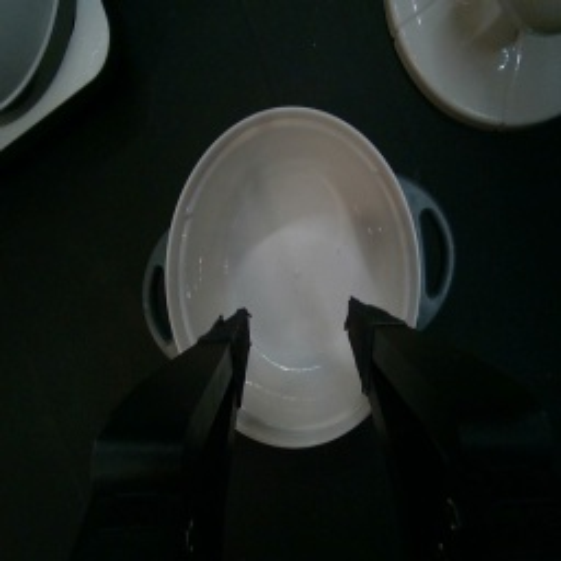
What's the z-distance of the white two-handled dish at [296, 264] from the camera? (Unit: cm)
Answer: 20.0 cm
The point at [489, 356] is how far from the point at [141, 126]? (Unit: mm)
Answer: 234 mm
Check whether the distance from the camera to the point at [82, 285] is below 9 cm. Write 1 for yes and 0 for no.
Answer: 0
